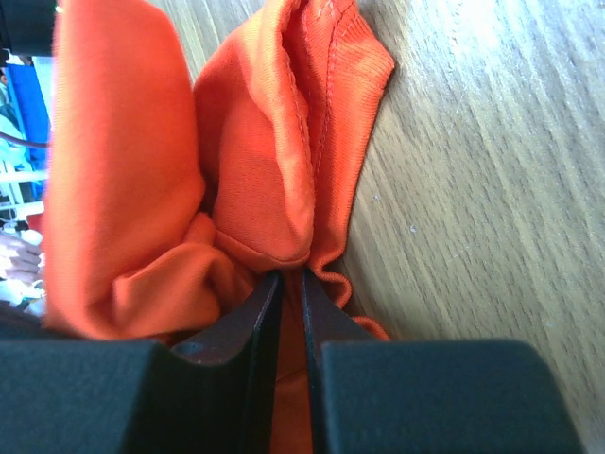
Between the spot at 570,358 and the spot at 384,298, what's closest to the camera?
The spot at 570,358

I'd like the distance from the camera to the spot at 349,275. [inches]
5.2 inches

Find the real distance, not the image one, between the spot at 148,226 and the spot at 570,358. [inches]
4.3 inches

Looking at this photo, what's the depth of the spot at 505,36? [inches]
3.0 inches

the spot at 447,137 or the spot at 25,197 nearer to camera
The spot at 447,137

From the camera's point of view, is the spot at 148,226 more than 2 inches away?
Yes

